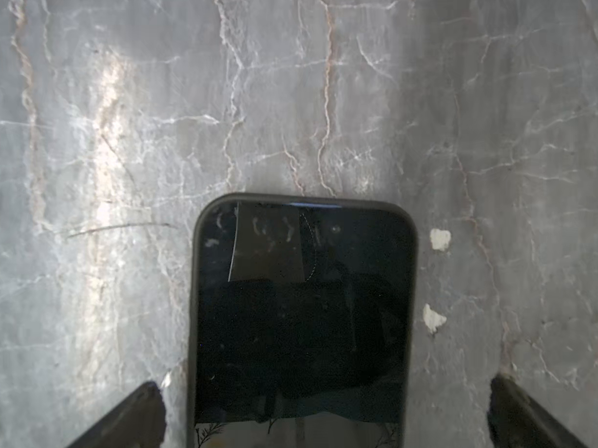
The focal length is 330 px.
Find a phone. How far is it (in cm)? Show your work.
Position in the image: (301, 299)
Edge pixels: (190, 353), (407, 365)
Span in pixels = √((407 - 190)² + (365 - 353)²) = 217 px
Physical span ≈ 8.0 cm
Depth = focal length · physical span / span in pixels = 330 · 8.0 / 217 = 12.2 cm
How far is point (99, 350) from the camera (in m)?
0.108
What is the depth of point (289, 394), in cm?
11.8
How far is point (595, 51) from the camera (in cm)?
13.7
